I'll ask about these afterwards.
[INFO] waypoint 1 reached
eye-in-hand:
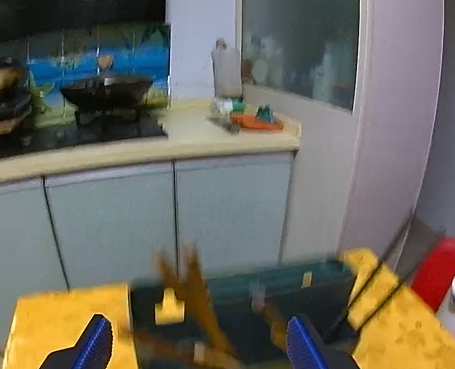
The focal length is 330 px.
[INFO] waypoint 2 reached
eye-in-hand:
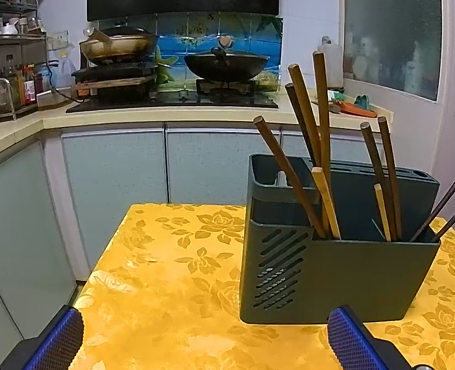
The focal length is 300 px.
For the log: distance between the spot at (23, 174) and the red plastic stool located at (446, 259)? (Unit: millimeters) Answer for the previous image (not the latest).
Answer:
1130 mm
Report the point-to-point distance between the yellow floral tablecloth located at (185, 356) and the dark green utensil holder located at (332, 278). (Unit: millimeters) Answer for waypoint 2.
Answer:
164 mm
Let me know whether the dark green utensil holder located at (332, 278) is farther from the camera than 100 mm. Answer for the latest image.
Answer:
yes
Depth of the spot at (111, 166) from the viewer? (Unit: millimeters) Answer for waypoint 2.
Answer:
976 mm
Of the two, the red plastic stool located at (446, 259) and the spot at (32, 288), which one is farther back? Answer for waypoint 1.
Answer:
the spot at (32, 288)
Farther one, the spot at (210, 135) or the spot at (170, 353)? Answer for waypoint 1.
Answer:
the spot at (210, 135)
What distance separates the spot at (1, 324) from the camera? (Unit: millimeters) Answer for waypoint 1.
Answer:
890 mm
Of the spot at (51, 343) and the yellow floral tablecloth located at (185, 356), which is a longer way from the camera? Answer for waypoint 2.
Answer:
the yellow floral tablecloth located at (185, 356)
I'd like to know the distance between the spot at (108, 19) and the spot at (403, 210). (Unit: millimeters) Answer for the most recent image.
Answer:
1386 mm
